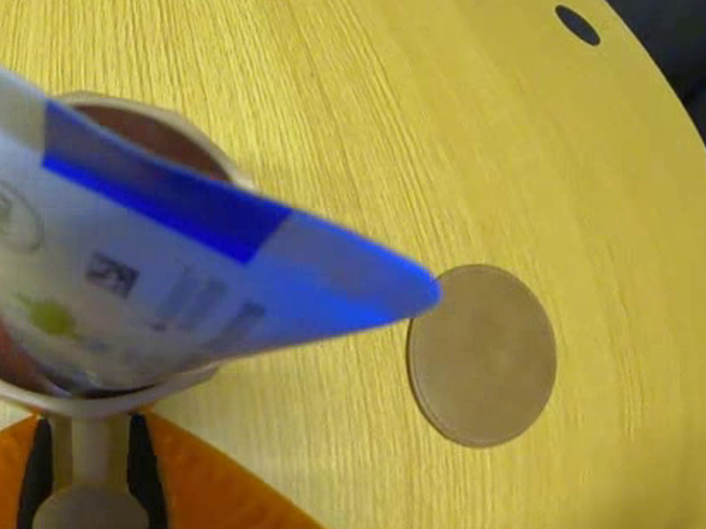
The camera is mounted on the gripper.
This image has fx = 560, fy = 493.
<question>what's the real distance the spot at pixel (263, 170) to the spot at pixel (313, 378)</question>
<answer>10.8 cm.</answer>
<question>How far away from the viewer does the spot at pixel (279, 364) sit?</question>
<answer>21.7 cm.</answer>
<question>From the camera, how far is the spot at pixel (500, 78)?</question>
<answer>37.2 cm.</answer>
